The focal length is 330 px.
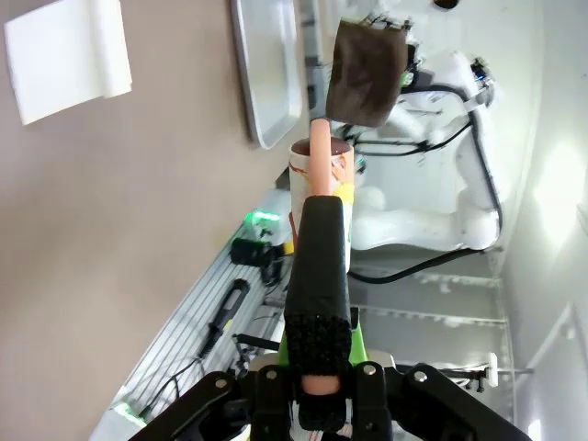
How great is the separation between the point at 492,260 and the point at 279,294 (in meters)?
3.70

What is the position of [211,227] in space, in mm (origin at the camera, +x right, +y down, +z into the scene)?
(-144, 3, 570)

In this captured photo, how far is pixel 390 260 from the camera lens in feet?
12.84

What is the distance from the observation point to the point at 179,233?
1.586 feet

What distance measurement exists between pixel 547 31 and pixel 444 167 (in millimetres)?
1947

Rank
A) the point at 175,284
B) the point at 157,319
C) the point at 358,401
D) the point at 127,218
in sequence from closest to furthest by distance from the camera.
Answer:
the point at 358,401 < the point at 127,218 < the point at 157,319 < the point at 175,284

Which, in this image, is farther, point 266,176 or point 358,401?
point 266,176

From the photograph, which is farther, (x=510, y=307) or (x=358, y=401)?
(x=510, y=307)

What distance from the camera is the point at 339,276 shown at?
109 mm

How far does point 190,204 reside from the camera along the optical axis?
504 mm

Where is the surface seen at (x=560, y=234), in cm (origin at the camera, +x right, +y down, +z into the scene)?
(226.0, 7.9, 219.0)

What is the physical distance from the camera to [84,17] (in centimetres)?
20.5

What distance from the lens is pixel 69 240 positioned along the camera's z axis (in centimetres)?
29.5

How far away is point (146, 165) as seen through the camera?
40.1 cm

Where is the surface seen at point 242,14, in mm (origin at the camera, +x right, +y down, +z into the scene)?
(-103, -415, 559)

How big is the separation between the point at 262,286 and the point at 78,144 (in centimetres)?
90.3

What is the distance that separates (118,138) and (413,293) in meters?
3.61

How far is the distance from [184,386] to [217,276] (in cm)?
30.5

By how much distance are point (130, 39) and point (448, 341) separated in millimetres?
3390

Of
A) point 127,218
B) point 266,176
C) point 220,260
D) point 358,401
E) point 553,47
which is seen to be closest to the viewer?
point 358,401

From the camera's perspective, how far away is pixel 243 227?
990 mm

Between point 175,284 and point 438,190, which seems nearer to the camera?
point 175,284

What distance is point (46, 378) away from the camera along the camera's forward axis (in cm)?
25.9
